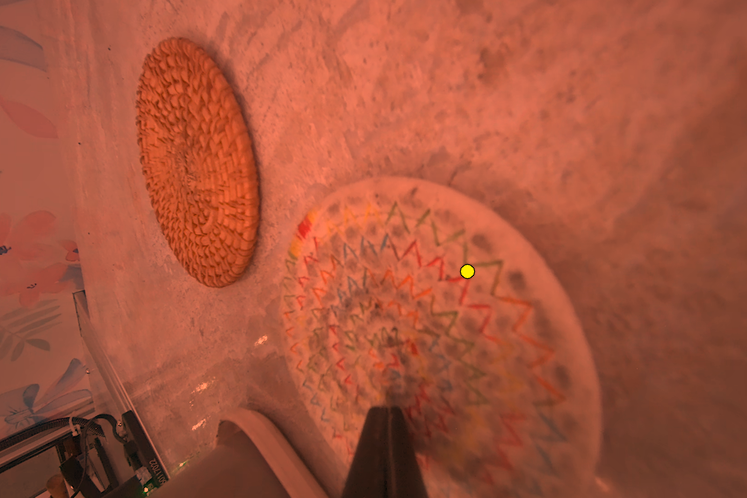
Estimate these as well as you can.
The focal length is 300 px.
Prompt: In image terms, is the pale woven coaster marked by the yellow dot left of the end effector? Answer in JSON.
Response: {"estimate": false}

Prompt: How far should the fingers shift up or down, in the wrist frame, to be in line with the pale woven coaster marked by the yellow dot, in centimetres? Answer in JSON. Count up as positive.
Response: {"up_cm": 5.2}

